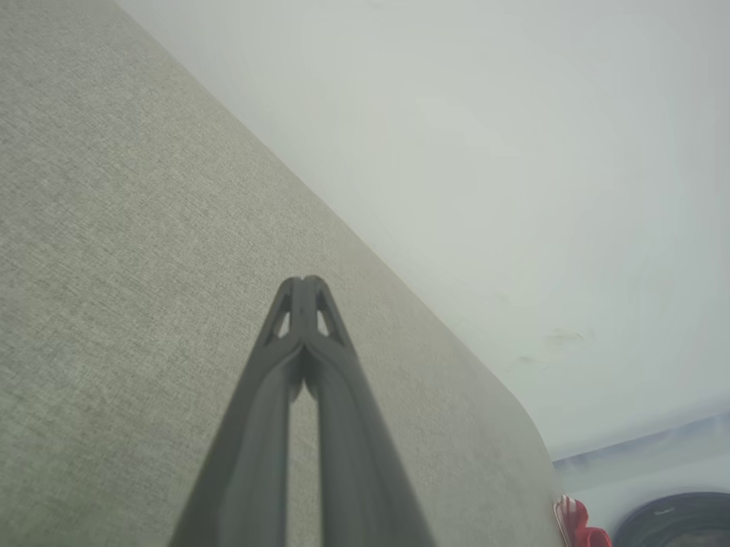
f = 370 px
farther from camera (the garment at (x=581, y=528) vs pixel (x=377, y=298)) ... The garment at (x=581, y=528)
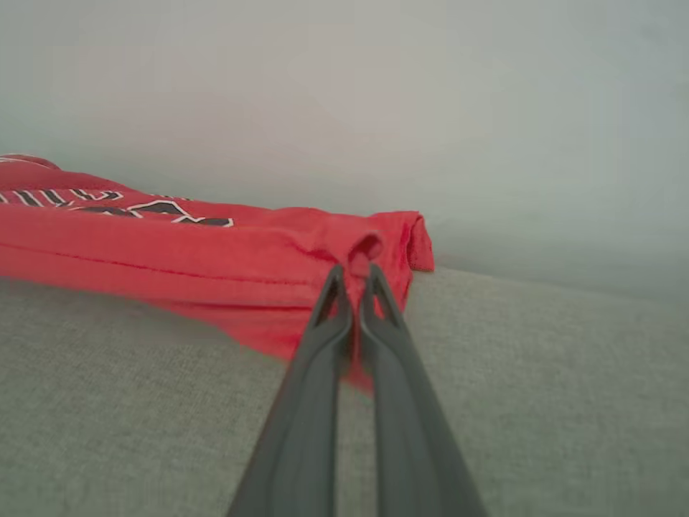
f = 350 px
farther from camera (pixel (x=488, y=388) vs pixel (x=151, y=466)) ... Pixel (x=488, y=388)
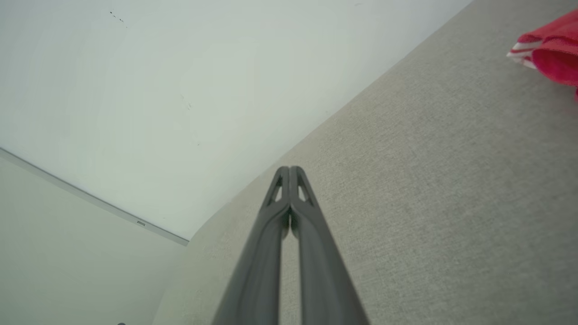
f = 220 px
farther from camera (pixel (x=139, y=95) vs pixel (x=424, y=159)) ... Pixel (x=139, y=95)
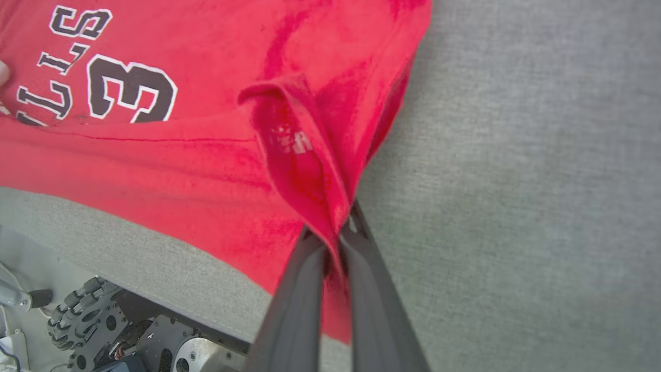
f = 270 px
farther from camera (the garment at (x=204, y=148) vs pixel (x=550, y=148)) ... The garment at (x=204, y=148)
